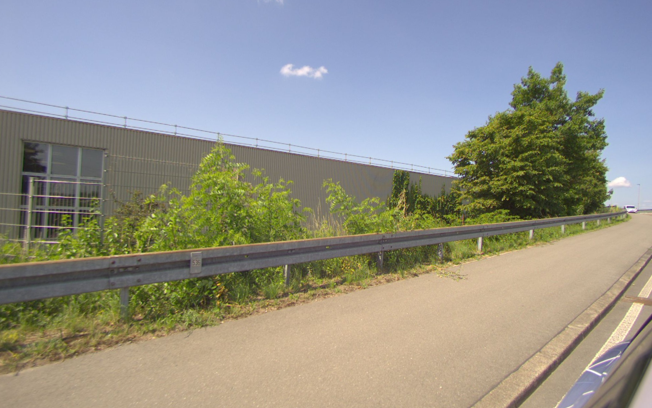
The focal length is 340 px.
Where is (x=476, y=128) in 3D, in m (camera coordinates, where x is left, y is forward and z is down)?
(-8.69, 19.75, -4.19)

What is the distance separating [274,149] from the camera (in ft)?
92.6

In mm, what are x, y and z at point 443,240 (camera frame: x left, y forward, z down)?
(-2459, 7156, 718)

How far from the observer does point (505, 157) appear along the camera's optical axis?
1719 cm

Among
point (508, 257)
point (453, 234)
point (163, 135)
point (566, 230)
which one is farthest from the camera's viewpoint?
point (163, 135)

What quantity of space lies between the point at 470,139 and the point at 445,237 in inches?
622

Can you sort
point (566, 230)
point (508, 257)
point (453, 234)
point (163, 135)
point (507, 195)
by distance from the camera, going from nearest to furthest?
point (453, 234) → point (508, 257) → point (566, 230) → point (507, 195) → point (163, 135)

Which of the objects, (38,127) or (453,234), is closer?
(453,234)

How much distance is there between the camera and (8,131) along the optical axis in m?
18.9

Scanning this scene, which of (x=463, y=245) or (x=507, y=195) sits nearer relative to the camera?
(x=463, y=245)

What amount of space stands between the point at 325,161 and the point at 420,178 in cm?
1295

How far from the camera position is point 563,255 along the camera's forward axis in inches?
342

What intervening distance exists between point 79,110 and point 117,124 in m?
2.12

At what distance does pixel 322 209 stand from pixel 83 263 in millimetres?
26919

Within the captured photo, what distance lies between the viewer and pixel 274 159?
2825 centimetres

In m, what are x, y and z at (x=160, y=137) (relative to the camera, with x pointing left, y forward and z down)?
(11.36, 23.32, -4.39)

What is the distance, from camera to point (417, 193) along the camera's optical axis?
38.1 m

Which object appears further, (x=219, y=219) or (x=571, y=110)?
(x=571, y=110)

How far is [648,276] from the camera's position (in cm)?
705

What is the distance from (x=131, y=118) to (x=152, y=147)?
7.04 feet

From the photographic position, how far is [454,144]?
21.1 m

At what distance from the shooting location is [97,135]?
21256 millimetres

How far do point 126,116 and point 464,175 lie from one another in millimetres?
21901
